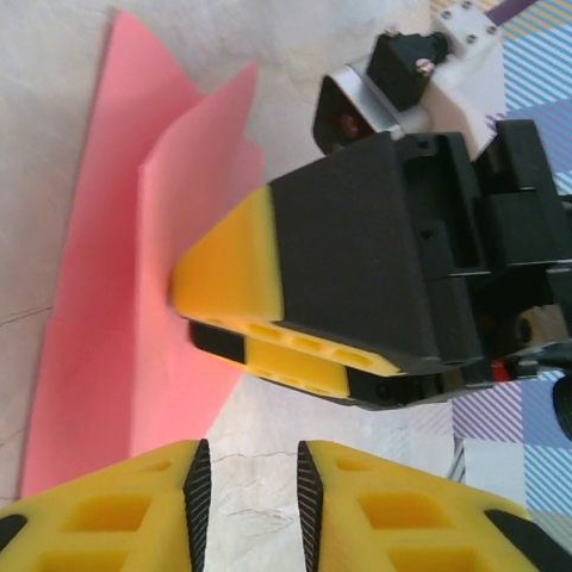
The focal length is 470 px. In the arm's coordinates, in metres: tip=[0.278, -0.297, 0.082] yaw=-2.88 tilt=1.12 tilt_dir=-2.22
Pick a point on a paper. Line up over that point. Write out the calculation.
Paper: at (95, 310)
Spot straight below the gripper: (50, 434)
Offset right in the picture ≈ 0.013 m
Offset up in the picture ≈ 0.034 m
Picture right, in the arm's axes = (cos(yaw), sin(yaw)) = (cos(-2.88), sin(-2.88)) = (-0.966, -0.259)
Picture up, in the arm's axes = (-sin(yaw), cos(yaw)) = (0.259, -0.966)
Move = offset right × picture right + offset up × picture up = 0.013 × (-0.966, -0.259) + 0.034 × (0.259, -0.966) = (-0.004, -0.036) m
Goal = tip + move = (0.278, -0.297) + (-0.004, -0.036) = (0.274, -0.333) m
Distance to move = √((-0.004)² + (-0.036)²) = 0.036 m
Already lined up (within 0.02 m)? 0.036 ≥ 0.02, so no
